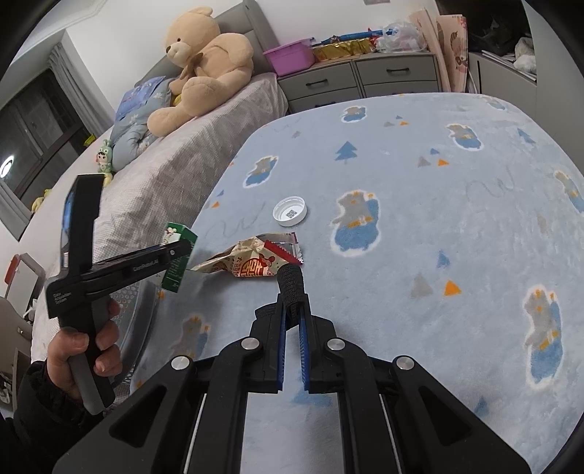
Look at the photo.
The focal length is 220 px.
Tell me how wide the white cap is. I need it in mm. about 40 mm
Tell me how wide the snack wrapper near x=260, y=255 is. I need it in mm. about 37 mm
Which is nearer to the camera, would you say: the white cap or the snack wrapper near x=260, y=255? the snack wrapper
